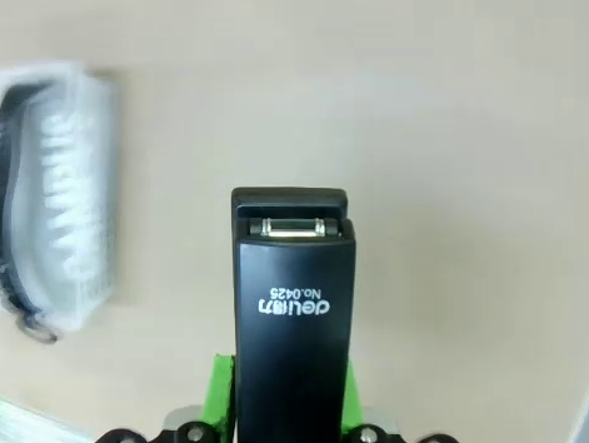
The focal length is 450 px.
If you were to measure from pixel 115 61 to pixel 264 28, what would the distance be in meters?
0.136

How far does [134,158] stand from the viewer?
0.375 metres

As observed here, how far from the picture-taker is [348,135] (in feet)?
1.135

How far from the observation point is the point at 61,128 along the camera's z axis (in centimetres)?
33.3

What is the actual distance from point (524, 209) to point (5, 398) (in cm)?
60.6

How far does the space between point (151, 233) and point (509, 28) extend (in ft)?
1.144

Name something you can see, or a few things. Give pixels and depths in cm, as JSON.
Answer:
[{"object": "black stapler", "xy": [291, 339], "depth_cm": 10.5}]

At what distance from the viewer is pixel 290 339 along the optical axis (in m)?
0.105

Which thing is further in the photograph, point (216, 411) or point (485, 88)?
point (485, 88)

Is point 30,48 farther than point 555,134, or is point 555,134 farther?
point 30,48

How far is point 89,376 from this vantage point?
42.4cm

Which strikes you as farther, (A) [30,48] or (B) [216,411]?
(A) [30,48]

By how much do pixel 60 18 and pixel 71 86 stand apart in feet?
0.416

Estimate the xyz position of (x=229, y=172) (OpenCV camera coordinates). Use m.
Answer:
(-0.053, -0.041, 0.365)

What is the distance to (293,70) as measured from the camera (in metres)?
0.344

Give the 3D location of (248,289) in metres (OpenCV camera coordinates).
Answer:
(-0.011, 0.016, 0.103)

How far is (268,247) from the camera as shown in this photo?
102 mm

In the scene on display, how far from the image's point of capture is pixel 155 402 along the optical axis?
416mm
